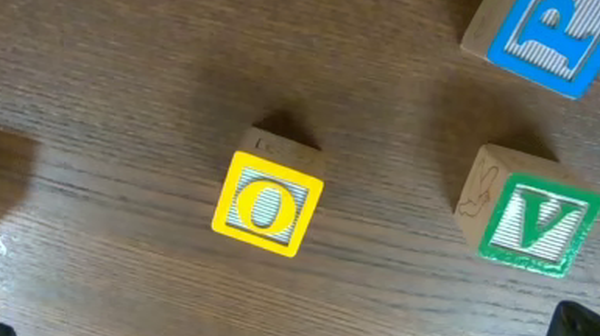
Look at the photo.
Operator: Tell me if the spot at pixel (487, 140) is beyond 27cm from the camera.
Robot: nope
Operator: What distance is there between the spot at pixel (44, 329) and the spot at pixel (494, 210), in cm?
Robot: 19.9cm
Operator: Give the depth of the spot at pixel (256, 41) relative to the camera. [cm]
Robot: 17.9cm
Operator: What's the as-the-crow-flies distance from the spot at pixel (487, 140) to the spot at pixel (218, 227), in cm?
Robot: 10.0cm
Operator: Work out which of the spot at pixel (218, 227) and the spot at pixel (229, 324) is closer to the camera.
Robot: the spot at pixel (218, 227)
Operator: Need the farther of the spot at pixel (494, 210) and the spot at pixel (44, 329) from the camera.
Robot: the spot at pixel (44, 329)
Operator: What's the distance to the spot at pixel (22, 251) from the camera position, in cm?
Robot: 21.3cm
